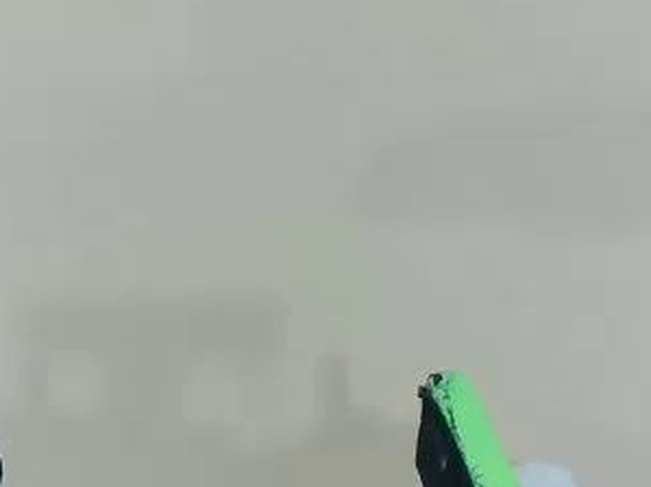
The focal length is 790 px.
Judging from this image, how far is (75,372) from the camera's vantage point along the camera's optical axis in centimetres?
23.6

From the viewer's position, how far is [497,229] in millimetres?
253

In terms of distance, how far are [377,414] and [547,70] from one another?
126 mm

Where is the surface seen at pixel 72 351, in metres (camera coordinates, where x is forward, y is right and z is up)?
(0.237, -0.078, -0.035)

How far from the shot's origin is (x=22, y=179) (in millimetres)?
238

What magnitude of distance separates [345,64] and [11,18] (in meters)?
0.112

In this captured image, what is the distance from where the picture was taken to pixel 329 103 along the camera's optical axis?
0.249m

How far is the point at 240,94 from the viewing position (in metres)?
0.247

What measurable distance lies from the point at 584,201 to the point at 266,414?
124 millimetres

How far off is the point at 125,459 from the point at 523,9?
0.648 feet

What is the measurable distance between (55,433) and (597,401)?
17.7 centimetres

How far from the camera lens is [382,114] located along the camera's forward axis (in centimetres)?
25.1

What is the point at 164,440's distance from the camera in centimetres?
23.9

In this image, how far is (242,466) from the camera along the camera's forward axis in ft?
0.790

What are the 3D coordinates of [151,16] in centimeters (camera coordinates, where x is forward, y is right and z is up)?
(24.5, -5.6, 7.4)

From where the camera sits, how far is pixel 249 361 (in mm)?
243

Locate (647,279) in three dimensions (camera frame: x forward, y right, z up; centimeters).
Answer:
(25.7, 11.1, -1.4)

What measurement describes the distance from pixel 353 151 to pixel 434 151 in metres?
0.026
